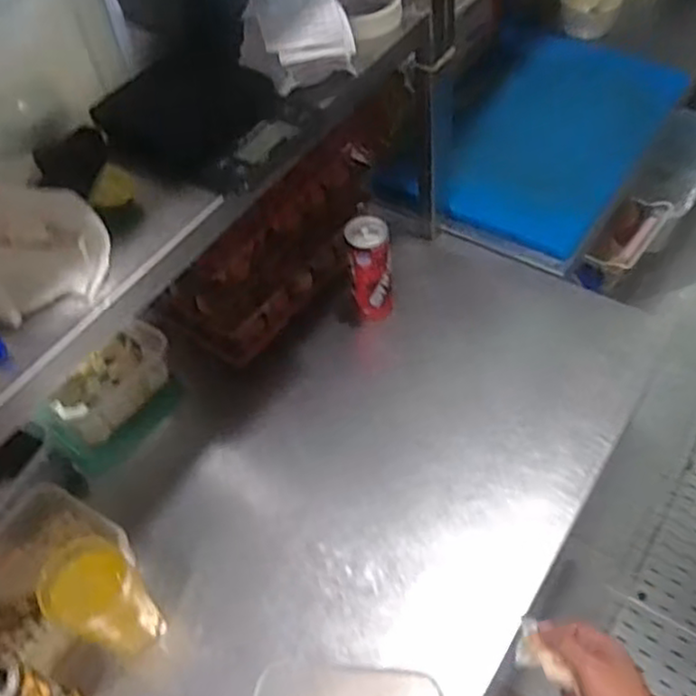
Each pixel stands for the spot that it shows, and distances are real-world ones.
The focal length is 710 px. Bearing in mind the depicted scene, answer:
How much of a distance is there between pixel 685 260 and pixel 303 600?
5.623 ft

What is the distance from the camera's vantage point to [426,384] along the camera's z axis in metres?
0.907

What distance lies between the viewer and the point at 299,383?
3.184ft

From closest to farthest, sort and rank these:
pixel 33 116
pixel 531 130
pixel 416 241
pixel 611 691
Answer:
pixel 611 691 < pixel 33 116 < pixel 416 241 < pixel 531 130

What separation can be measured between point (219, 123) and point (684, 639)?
1.347 metres

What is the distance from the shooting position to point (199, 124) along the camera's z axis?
0.872 m

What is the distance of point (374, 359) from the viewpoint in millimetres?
959

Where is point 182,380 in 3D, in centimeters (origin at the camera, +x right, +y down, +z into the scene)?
(-23.1, 4.5, 99.7)

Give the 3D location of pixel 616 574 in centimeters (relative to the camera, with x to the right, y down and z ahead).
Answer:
(59.2, 50.1, 154.1)

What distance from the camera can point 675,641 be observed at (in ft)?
4.730

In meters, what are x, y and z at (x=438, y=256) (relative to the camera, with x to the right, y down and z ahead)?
(0.133, -0.134, 1.040)

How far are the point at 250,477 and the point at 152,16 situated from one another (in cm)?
55.4

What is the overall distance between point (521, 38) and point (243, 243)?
85.4 centimetres

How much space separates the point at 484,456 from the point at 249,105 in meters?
0.512

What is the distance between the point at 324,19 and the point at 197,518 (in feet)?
1.848

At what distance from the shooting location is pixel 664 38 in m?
1.592

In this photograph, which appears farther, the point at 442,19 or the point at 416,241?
the point at 416,241

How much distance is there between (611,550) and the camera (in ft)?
5.143

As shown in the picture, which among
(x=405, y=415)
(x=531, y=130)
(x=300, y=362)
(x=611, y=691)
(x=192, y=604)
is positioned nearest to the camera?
(x=611, y=691)

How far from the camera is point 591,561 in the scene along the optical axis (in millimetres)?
1561

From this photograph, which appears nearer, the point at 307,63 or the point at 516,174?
the point at 307,63

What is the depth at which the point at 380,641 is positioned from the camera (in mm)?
724

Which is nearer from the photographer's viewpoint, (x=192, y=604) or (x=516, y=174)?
(x=192, y=604)
